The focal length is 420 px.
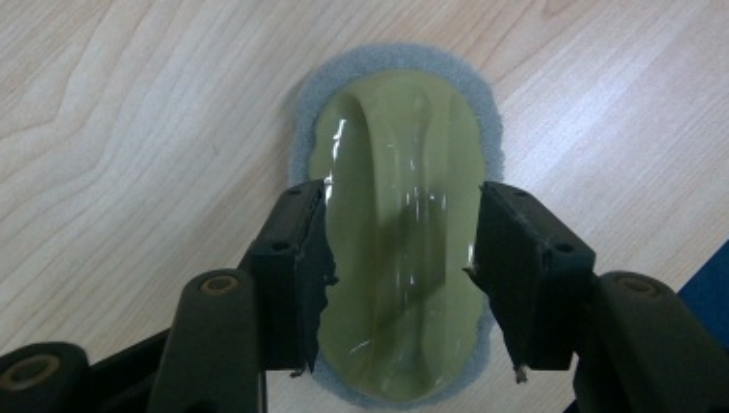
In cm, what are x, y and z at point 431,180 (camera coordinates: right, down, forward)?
(2.0, -0.8, 12.9)

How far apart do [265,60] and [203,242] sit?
0.080 m

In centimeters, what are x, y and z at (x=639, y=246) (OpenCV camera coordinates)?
(12.0, 1.7, 18.2)

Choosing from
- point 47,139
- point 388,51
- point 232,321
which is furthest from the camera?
point 47,139

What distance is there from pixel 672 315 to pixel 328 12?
158 millimetres

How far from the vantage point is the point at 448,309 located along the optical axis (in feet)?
0.455

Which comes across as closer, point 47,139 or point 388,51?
point 388,51

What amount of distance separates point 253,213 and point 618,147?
0.158 metres

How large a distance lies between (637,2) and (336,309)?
0.177 metres

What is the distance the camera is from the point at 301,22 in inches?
6.77

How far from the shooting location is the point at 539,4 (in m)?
0.174

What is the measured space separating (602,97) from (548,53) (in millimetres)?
30

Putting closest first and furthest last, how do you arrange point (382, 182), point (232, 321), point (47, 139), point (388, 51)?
point (232, 321)
point (382, 182)
point (388, 51)
point (47, 139)

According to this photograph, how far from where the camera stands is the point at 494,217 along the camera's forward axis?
96 mm

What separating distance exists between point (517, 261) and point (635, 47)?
14.8 cm

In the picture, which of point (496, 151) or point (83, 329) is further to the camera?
point (83, 329)

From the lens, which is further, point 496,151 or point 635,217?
point 635,217

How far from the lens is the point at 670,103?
0.178 meters

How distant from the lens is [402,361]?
14.0cm

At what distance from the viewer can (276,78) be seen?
0.173 metres

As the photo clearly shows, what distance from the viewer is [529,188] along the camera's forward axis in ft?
0.588

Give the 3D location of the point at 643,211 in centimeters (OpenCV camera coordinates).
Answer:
(12.1, 0.2, 18.1)

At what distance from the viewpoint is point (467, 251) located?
0.472 ft
